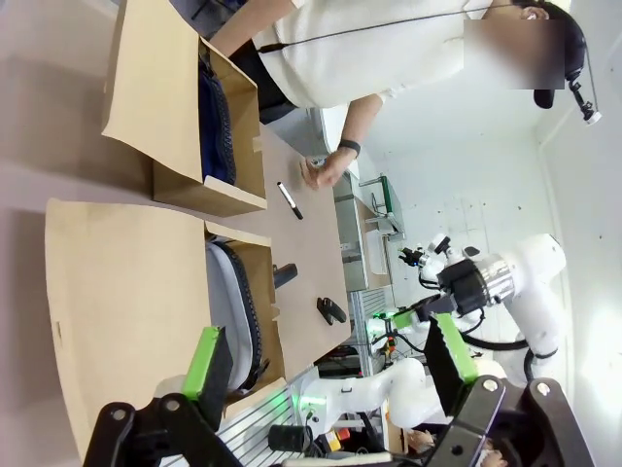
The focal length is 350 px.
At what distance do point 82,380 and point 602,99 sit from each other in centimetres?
332.9

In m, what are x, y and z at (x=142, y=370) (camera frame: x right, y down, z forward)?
(-0.157, 0.122, 0.287)

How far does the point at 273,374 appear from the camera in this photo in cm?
54.9

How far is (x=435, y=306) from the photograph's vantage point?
54.5 centimetres

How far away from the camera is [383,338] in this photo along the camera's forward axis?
2264mm

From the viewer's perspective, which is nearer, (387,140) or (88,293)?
(88,293)

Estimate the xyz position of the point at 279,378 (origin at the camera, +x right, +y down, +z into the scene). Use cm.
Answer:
(-5.0, 22.5, 53.5)

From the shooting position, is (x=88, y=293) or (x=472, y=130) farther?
(x=472, y=130)

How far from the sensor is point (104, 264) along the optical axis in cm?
27.9

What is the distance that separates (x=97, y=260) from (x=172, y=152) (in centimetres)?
14.9

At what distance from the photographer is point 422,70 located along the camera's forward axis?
0.789 meters

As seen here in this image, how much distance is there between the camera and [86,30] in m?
0.342

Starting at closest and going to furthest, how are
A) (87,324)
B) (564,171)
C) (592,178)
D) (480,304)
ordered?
(87,324), (480,304), (592,178), (564,171)

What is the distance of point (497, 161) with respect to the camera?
3.321 m

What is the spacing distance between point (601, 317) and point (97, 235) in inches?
144.20

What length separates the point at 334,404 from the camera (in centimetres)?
102.7

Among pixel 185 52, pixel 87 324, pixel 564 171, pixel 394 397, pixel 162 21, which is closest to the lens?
pixel 87 324

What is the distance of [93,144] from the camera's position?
360mm

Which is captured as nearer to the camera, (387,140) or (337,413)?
(337,413)

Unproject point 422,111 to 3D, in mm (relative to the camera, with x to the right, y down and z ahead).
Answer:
(1012, -1154, 2955)

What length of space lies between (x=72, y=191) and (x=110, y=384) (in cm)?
21.4

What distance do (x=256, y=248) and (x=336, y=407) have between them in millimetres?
702

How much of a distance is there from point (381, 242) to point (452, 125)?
5.150ft
